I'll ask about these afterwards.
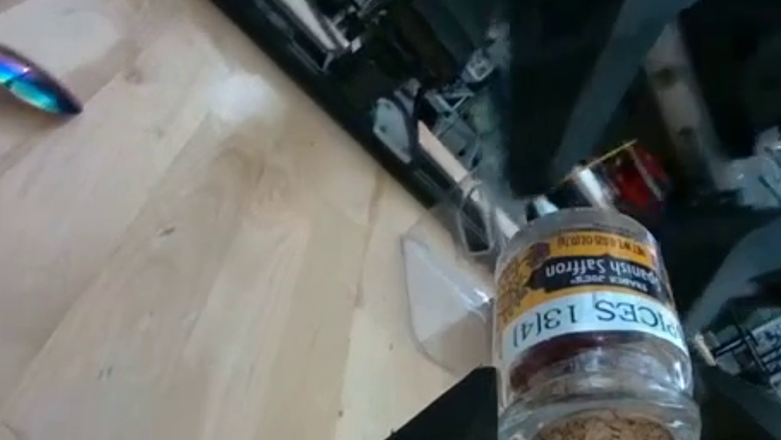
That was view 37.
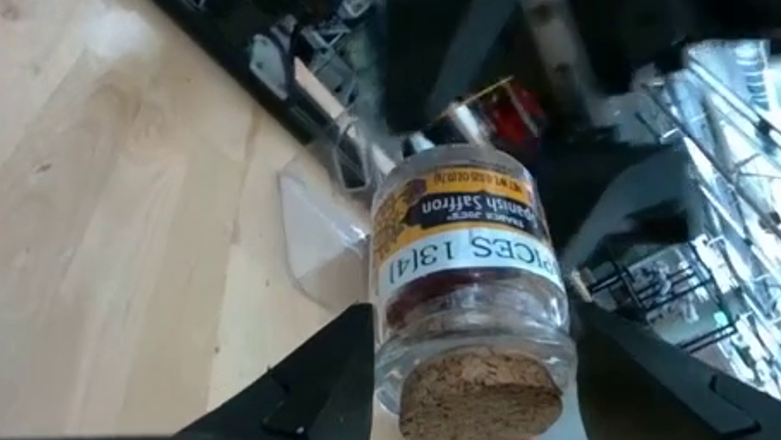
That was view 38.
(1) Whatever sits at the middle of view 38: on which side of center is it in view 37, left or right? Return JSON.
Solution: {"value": "right"}
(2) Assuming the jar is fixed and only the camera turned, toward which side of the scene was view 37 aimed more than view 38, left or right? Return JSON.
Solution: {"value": "left"}
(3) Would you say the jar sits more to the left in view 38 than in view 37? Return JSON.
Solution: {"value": "yes"}
